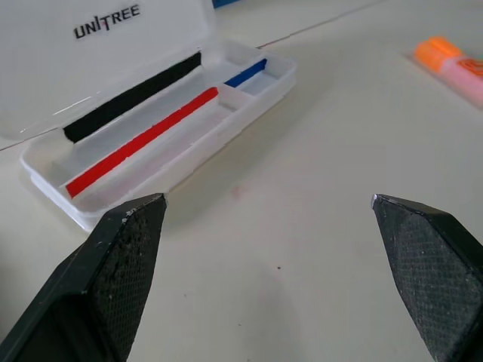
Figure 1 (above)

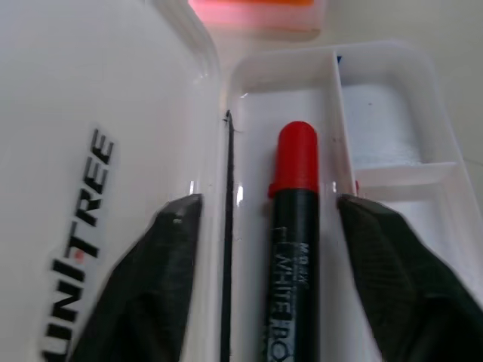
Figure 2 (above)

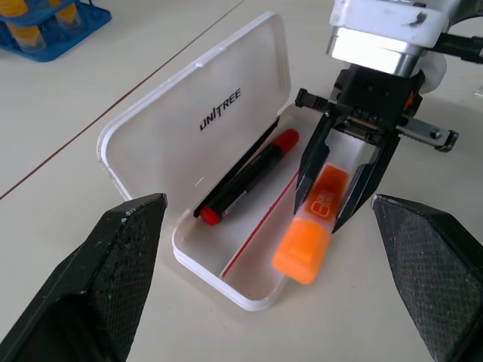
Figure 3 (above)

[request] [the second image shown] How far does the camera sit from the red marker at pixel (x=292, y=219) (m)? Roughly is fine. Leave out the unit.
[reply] 0.10
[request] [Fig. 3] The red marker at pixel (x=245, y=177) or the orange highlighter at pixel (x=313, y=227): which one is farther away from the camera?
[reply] red marker
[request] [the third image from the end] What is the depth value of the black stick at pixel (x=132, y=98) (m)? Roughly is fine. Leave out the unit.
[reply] 0.23
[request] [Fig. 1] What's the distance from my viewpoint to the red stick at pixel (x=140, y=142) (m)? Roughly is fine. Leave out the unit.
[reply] 0.20
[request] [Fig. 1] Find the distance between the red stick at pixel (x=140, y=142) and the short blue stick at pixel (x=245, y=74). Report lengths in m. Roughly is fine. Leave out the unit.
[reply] 0.11
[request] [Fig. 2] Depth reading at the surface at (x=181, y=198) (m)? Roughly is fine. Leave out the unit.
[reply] 0.10
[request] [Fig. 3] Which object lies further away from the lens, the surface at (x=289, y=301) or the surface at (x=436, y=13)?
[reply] surface at (x=289, y=301)
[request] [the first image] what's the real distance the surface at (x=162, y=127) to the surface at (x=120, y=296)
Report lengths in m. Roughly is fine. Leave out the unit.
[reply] 0.16
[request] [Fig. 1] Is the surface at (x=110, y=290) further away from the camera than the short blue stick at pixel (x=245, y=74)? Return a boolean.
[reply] false
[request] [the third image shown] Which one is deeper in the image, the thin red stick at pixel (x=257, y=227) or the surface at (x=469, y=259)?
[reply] thin red stick at pixel (x=257, y=227)
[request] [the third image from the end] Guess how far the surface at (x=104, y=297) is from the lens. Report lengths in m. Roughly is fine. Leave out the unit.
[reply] 0.06
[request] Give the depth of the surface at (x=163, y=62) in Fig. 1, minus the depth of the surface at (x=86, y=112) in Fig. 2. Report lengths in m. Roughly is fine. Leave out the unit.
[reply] 0.15
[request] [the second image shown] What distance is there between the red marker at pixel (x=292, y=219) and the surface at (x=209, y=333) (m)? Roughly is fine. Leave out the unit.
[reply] 0.05
